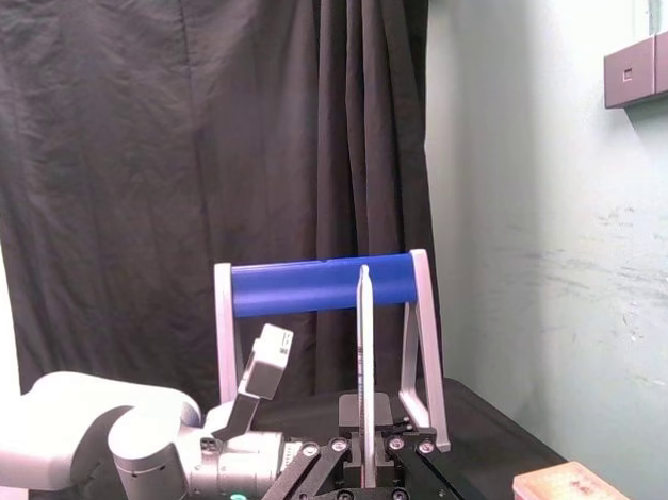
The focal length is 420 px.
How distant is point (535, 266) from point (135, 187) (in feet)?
3.780

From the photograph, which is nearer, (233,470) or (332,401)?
(233,470)

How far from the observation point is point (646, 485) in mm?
730

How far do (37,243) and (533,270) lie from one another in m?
1.481

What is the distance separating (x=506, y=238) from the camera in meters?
1.053

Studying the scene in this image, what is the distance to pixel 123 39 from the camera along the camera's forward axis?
1.256m

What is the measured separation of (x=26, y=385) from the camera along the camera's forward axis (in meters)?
1.409

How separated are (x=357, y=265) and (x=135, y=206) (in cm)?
97.4

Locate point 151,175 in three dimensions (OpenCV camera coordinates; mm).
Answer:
(-557, -229, 1288)

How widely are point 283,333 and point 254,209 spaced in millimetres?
972

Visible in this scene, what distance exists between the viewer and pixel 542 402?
0.974 m

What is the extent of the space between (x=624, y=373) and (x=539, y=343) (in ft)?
0.730

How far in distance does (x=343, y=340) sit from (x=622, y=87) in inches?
31.57

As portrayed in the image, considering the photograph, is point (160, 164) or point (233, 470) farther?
point (160, 164)

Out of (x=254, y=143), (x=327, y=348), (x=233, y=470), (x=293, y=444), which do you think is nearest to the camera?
(x=233, y=470)

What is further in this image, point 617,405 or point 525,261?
point 525,261

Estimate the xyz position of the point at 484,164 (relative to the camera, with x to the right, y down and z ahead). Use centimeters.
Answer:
(40.1, -22.9, 111.6)

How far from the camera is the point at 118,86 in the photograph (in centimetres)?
127.2

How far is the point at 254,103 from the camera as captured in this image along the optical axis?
1.226 meters

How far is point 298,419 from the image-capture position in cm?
69.8

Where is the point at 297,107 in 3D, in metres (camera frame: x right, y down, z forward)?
(-0.102, -0.402, 1.191)

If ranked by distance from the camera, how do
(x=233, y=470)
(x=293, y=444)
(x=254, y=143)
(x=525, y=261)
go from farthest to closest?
(x=254, y=143) > (x=525, y=261) > (x=293, y=444) > (x=233, y=470)

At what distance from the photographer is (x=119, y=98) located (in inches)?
50.19
